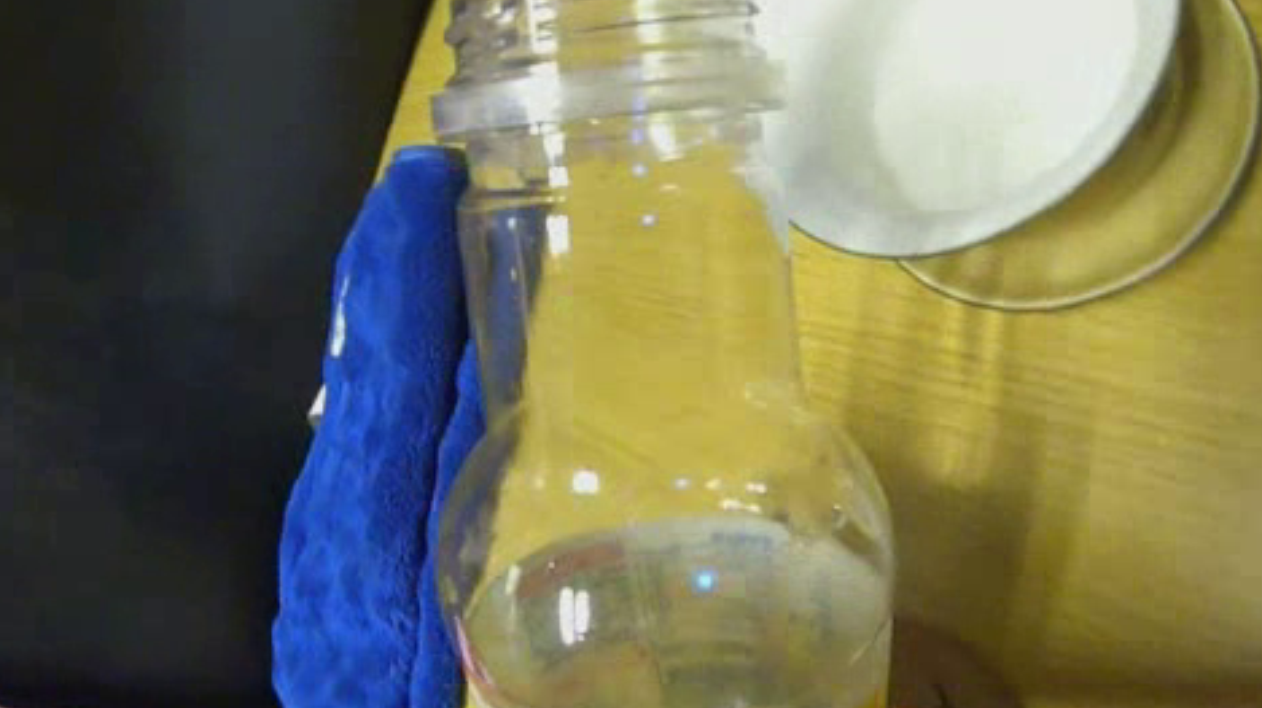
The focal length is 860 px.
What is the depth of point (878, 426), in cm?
18.5
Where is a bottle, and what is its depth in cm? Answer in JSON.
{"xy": [660, 518], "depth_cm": 9.0}
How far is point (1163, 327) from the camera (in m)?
0.142
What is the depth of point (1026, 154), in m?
0.136
